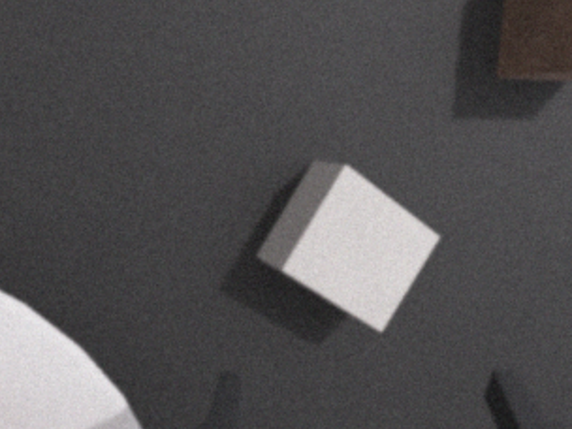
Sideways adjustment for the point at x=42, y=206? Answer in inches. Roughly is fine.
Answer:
3 in left.
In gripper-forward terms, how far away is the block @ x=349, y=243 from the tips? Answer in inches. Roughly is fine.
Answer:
Approx. 2 in.
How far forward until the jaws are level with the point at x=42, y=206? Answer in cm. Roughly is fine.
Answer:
Approx. 4 cm.
